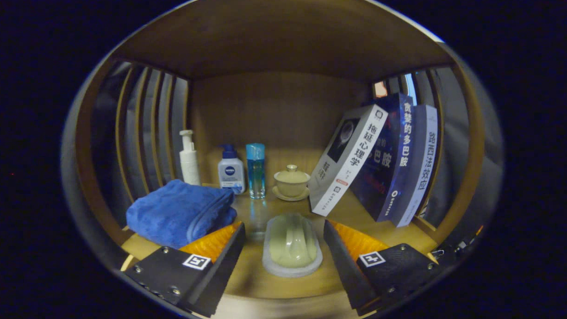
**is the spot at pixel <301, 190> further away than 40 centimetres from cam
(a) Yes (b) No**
b

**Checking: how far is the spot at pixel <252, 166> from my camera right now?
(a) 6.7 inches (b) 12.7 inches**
b

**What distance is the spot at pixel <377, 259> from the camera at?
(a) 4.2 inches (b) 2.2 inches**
b

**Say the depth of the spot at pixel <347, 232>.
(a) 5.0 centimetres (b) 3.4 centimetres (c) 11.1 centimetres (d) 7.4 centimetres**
c

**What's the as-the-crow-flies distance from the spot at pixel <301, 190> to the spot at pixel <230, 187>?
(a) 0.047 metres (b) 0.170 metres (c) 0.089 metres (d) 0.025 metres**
b

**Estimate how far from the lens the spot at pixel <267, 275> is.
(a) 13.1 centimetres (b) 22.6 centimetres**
a

